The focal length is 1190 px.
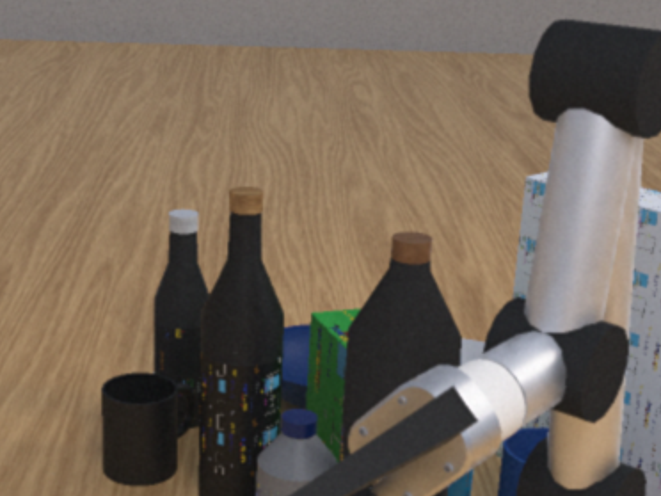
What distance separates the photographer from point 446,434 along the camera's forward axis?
0.546 metres

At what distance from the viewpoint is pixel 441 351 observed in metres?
0.897

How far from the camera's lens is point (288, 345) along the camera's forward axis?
4.628ft

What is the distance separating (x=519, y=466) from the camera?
1063mm

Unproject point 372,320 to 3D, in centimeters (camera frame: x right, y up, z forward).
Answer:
(3.1, -5.5, 90.4)

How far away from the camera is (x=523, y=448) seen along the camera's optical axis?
3.697ft

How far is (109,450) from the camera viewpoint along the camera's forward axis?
3.738ft

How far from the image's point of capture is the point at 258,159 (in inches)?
94.92

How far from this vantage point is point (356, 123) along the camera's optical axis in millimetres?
2776

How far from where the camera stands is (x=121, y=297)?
5.327ft

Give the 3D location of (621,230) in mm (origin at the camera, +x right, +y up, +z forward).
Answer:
(165, 10, 700)
